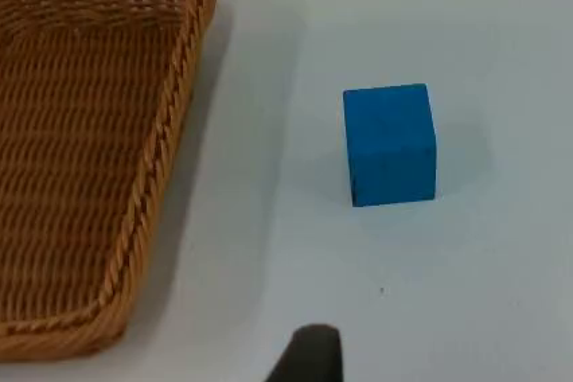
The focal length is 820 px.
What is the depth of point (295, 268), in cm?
45.8
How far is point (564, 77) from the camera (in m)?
0.547
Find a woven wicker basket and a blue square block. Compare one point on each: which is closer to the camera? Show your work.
Woven wicker basket: at (75, 39), depth ≈ 56.5 cm
Blue square block: at (389, 120), depth ≈ 45.8 cm
Compare the depths: 45.8 < 56.5
Answer: blue square block
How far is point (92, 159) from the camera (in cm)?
49.7
